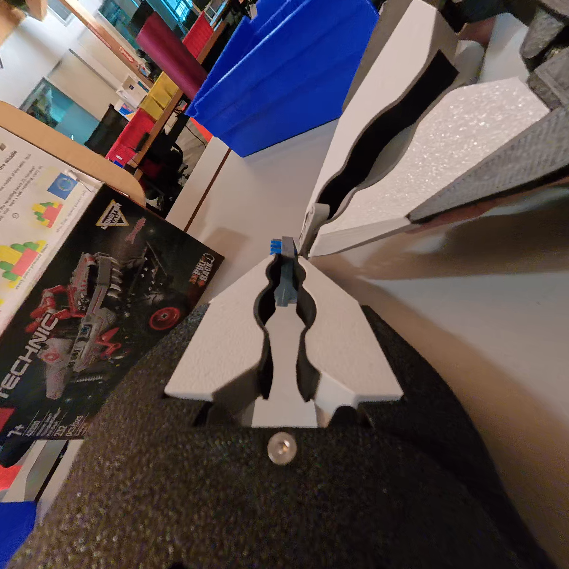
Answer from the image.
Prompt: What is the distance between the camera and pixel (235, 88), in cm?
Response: 28.3 centimeters

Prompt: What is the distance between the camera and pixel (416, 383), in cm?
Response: 6.7 centimeters

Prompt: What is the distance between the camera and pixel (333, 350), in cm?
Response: 7.7 centimeters

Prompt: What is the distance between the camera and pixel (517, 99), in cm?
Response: 6.3 centimeters

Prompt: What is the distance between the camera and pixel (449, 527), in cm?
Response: 4.0 centimeters

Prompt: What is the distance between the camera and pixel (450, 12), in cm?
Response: 7.9 centimeters

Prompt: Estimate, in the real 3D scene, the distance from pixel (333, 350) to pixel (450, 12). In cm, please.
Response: 11.9 centimeters

